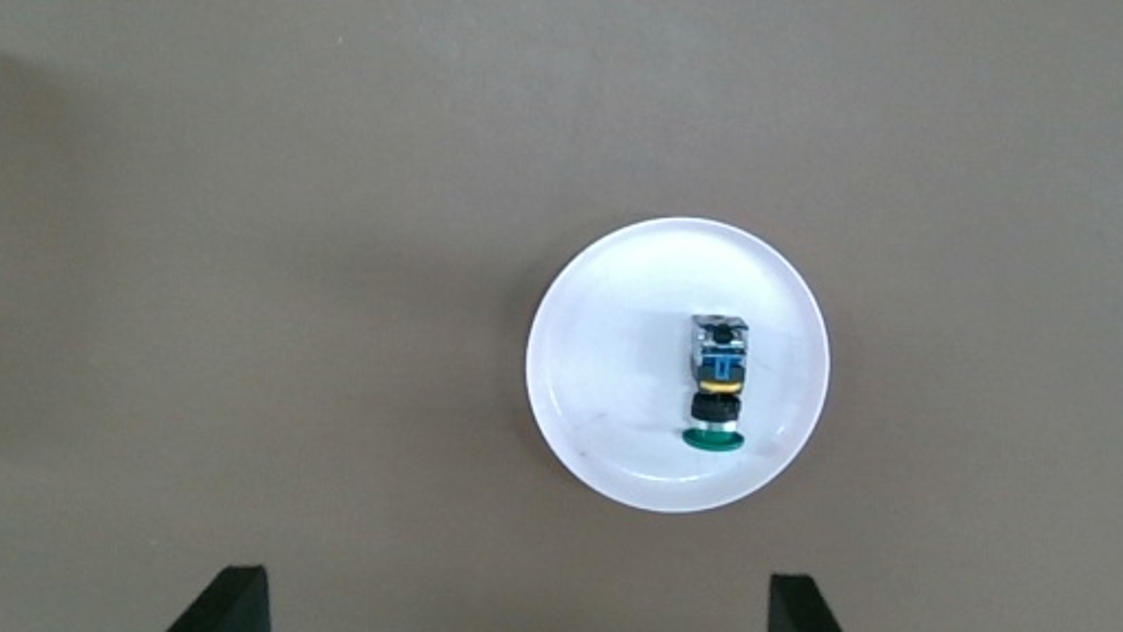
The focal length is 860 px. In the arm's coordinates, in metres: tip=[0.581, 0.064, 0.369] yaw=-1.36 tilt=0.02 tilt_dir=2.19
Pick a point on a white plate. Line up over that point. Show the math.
White plate: at (600, 324)
Spot straight below the gripper: (567, 307)
Offset right in the image ≈ 0.019 m
Offset up in the image ≈ -0.012 m
Image right, in the arm's axes = (cos(yaw), sin(yaw)) = (cos(-1.36), sin(-1.36)) = (0.209, -0.978)
Image up, in the arm's axes = (-sin(yaw), cos(yaw)) = (0.978, 0.209)
Move = offset right × image right + offset up × image up = 0.019 × (0.209, -0.978) + (-0.012) × (0.978, 0.209) = (-0.008, -0.021) m
Target = tip + move = (0.581, 0.064) + (-0.008, -0.021) = (0.573, 0.043) m
Length of the move = √((-0.008)² + (-0.021)²) = 0.022 m
Lined up before the move (within 0.02 m)? 0.022 ≥ 0.02, so no
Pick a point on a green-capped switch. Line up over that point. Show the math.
Green-capped switch: at (716, 379)
Spot straight below the gripper: (567, 307)
Offset right in the image ≈ 0.088 m
Offset up in the image ≈ -0.040 m
Image right, in the arm's axes = (cos(yaw), sin(yaw)) = (cos(-1.36), sin(-1.36)) = (0.209, -0.978)
Image up, in the arm's axes = (-sin(yaw), cos(yaw)) = (0.978, 0.209)
Move = offset right × image right + offset up × image up = 0.088 × (0.209, -0.978) + (-0.040) × (0.978, 0.209) = (-0.021, -0.094) m
Target = tip + move = (0.581, 0.064) + (-0.021, -0.094) = (0.560, -0.030) m
Length of the move = √((-0.021)² + (-0.094)²) = 0.096 m
Lined up before the move (within 0.02 m)? 0.096 ≥ 0.02, so no
